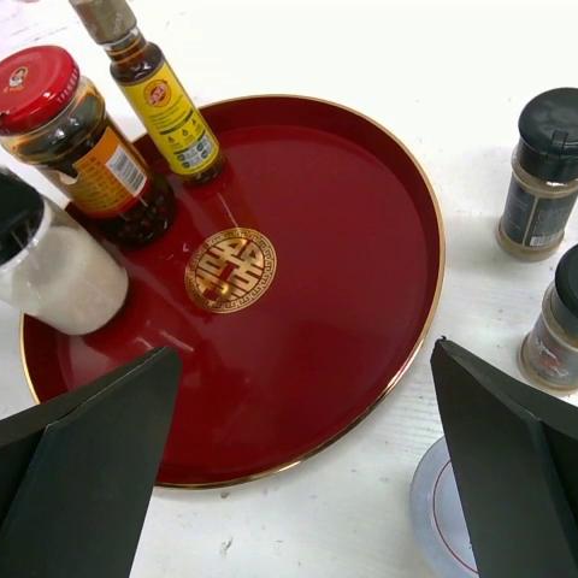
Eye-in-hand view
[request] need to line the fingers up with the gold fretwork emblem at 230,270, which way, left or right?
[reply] Left.
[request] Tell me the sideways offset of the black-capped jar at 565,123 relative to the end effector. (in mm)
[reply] 120 mm to the right.
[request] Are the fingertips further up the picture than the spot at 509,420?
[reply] Yes.
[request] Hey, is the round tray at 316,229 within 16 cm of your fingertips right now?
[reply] No.
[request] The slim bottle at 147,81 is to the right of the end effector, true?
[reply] No.
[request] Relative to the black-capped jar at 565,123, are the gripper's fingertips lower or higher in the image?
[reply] Lower.
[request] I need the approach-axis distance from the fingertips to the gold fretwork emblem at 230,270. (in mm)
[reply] 152 mm.
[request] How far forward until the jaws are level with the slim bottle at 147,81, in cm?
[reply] 21.9 cm.
